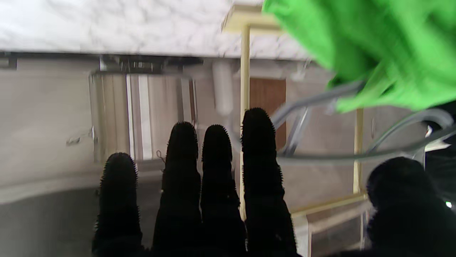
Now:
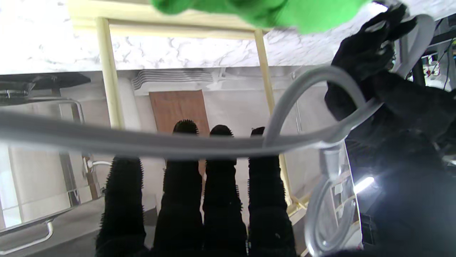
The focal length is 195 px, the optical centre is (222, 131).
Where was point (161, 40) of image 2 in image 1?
[272, 37]
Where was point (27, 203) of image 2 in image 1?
[156, 146]
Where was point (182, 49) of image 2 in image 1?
[283, 43]
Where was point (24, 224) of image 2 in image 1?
[153, 159]
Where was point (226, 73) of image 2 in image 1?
[310, 66]
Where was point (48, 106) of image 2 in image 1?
[175, 79]
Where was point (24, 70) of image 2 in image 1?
[168, 52]
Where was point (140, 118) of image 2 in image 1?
[234, 97]
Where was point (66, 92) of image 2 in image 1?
[186, 70]
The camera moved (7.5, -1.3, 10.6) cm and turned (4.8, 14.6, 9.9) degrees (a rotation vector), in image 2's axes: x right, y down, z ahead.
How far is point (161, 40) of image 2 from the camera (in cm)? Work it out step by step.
Match in image 1: (272, 37)
Lens distortion: small
Corrected for the turn = (272, 37) rotated by (-4.8, -14.6, -9.9) degrees = (206, 56)
Shift in x = 206 - 161 = 45 px
Pixels from centre = 206 - 222 = -16 px
Depth = (focal length * move right - pixels from centre * move ahead) / shift = (195 * 7.5 - (-16) * 10.6) / 45 = (1462.5 - (-169.6)) / 45 = 1632.1 / 45 = 36.3 cm
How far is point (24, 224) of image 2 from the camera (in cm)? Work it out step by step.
Match in image 1: (153, 159)
Lens distortion: too large to triangulate
Depth by eye ~ 35.6 cm
